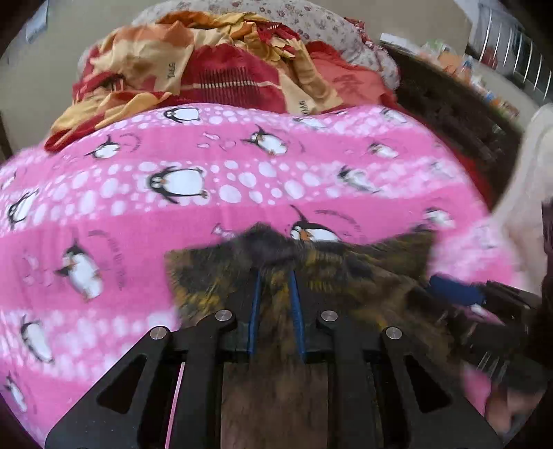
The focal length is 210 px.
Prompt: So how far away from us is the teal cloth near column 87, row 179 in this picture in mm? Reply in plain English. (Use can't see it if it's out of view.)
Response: can't see it

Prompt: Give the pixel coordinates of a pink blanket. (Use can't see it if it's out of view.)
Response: column 103, row 207

